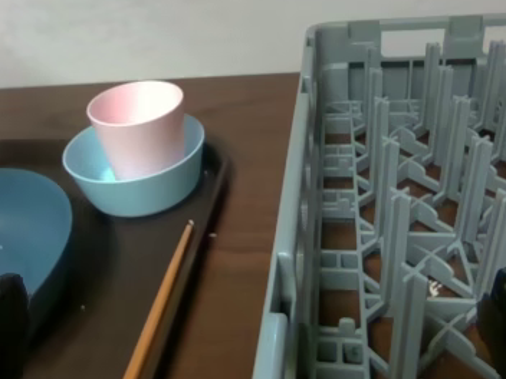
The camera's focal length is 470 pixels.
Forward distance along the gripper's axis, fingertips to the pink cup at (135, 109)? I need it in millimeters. ~295 millimeters
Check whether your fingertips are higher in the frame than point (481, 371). yes
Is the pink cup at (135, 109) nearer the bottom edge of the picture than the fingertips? no
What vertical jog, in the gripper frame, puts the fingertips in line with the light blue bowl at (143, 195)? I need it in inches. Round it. down 5 inches
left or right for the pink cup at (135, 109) left
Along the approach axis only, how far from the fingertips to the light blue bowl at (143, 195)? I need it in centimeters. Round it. ~24 centimeters
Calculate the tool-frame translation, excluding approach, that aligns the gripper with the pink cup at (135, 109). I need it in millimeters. left 97 millimeters and down 66 millimeters
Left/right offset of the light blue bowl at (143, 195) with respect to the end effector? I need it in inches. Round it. left 3 inches
